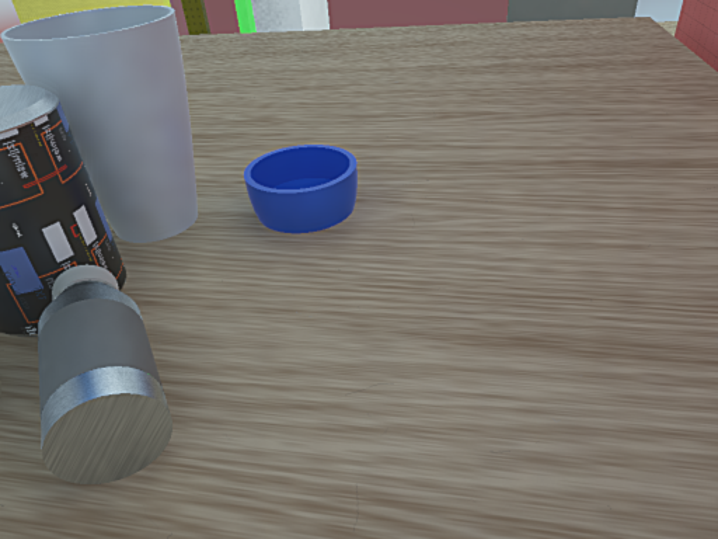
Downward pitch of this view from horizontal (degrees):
35
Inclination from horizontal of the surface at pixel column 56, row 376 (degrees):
29
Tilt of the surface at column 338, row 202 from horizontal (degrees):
84
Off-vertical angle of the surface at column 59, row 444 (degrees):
0
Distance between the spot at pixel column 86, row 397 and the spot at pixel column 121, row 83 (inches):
6.9
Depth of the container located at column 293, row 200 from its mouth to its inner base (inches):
0.9
